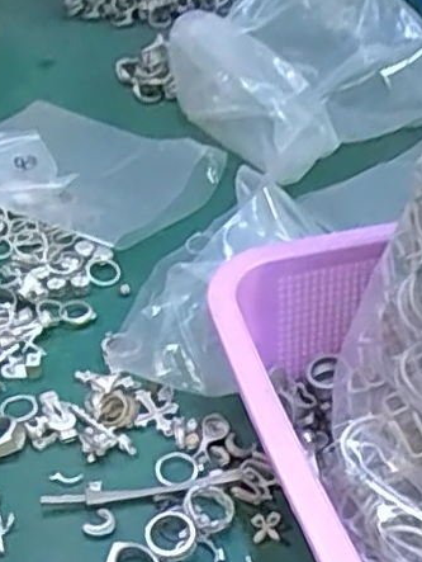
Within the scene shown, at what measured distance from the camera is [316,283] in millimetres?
406

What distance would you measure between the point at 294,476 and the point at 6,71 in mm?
513

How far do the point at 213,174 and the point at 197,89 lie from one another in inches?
4.37

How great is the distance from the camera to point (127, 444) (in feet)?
1.312

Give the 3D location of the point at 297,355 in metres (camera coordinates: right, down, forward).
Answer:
(0.044, 0.039, 0.417)

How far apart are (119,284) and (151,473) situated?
0.150 metres

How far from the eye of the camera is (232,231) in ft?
1.415

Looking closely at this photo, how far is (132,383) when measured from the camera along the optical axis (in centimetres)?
43.0

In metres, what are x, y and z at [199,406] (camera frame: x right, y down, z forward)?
(-0.006, 0.066, 0.416)

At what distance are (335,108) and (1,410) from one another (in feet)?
1.027

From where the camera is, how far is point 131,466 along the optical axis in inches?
15.40

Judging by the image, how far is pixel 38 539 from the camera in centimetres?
35.7

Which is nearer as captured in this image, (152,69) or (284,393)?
(284,393)

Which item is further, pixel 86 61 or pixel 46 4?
pixel 46 4

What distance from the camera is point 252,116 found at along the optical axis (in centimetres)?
63.6

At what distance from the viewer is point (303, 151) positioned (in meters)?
0.557

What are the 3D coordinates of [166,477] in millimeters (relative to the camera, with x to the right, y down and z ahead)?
(-22, 97, 388)

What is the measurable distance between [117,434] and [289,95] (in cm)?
25.2

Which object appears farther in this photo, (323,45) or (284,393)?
(323,45)

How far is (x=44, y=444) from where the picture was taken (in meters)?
0.397

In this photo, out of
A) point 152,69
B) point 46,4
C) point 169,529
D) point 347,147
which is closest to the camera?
point 169,529

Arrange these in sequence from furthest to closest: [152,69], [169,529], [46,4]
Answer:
[46,4]
[152,69]
[169,529]

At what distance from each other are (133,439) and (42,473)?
5.0 cm
